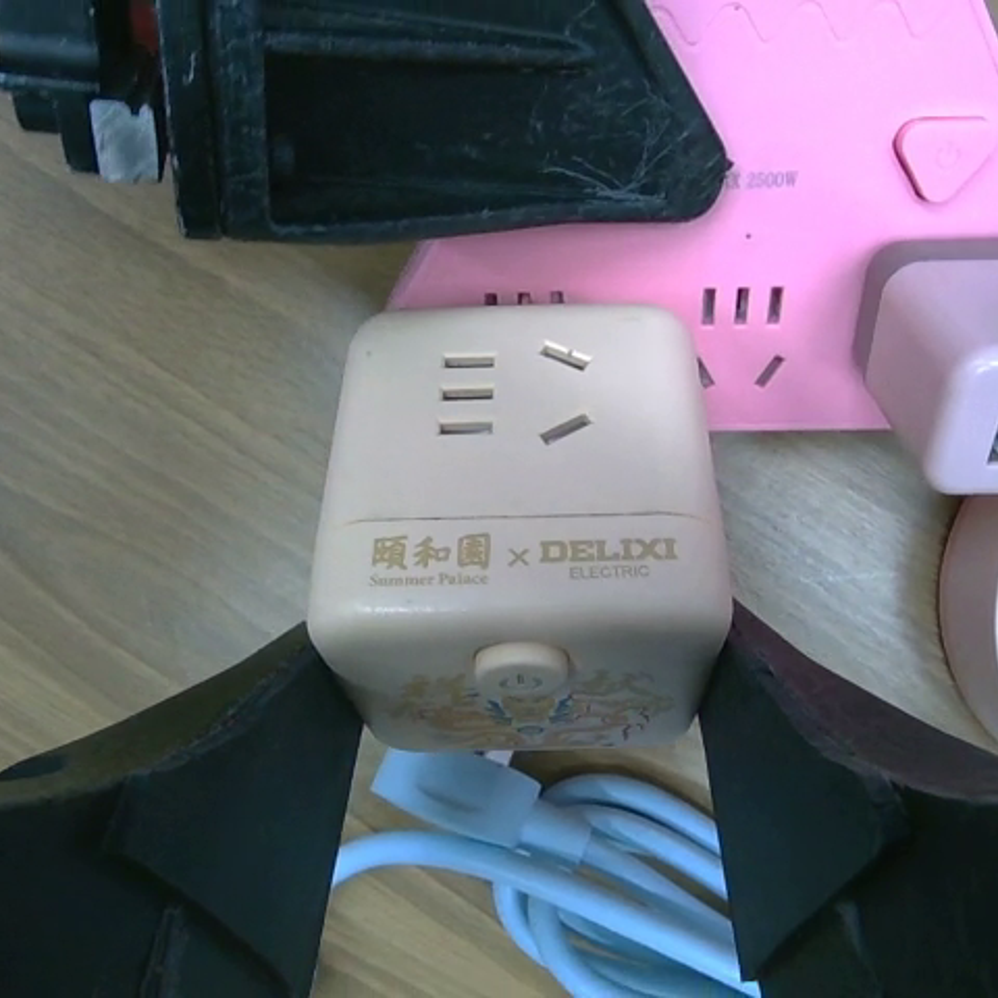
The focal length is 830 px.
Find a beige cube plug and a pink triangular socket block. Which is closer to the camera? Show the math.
Beige cube plug: at (522, 591), depth: about 10.4 cm
Pink triangular socket block: at (874, 125), depth: about 13.8 cm
Depths: 10.4 < 13.8
Answer: beige cube plug
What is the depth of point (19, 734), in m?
0.214
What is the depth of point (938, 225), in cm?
14.4
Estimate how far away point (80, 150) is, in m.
0.091
